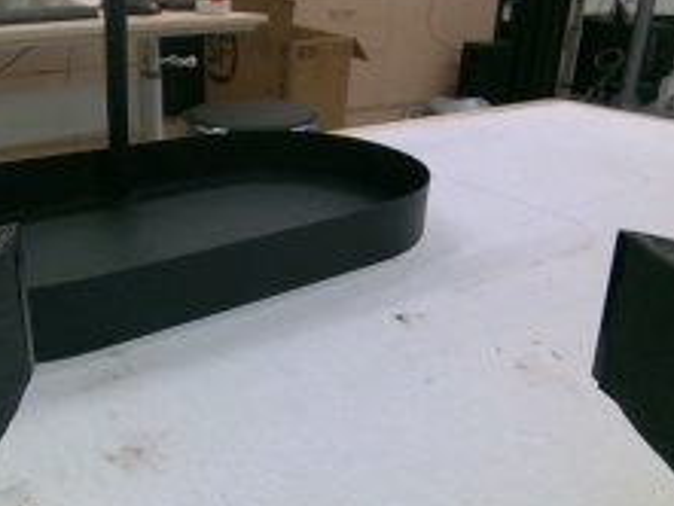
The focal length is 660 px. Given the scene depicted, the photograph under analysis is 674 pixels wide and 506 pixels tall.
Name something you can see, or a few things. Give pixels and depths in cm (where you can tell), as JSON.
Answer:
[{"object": "thin black post", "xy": [117, 44], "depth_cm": 33.8}, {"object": "black oval tray", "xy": [242, 233]}]

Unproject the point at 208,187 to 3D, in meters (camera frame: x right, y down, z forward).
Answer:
(-0.082, -0.042, 0.412)

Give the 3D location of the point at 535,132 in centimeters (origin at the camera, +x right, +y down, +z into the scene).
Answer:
(17.2, -10.7, 60.7)

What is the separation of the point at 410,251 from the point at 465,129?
28.9 cm

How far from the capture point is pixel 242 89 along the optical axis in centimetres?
245.6

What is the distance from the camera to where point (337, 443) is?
0.209 m

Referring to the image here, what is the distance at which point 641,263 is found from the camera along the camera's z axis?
0.314 ft

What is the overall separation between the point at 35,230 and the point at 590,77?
378.7cm

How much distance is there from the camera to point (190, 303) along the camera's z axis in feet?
0.866

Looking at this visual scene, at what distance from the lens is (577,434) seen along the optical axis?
0.735ft

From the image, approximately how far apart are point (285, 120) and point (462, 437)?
1.266 m

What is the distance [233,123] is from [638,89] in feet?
10.230

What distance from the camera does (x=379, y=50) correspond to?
318.4 centimetres

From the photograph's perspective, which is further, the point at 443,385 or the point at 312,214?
the point at 312,214

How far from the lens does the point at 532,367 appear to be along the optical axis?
0.844 ft

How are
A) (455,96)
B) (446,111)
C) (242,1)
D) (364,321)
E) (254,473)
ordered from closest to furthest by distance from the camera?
1. (254,473)
2. (364,321)
3. (242,1)
4. (446,111)
5. (455,96)

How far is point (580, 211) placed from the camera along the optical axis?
16.44 inches

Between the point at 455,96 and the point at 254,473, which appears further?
the point at 455,96
